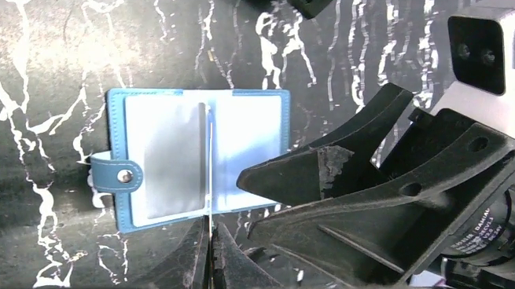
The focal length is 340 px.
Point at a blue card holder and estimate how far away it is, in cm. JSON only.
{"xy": [192, 135], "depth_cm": 27.2}
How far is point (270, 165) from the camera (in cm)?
21.6
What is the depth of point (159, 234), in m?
0.272
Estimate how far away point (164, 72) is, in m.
0.251
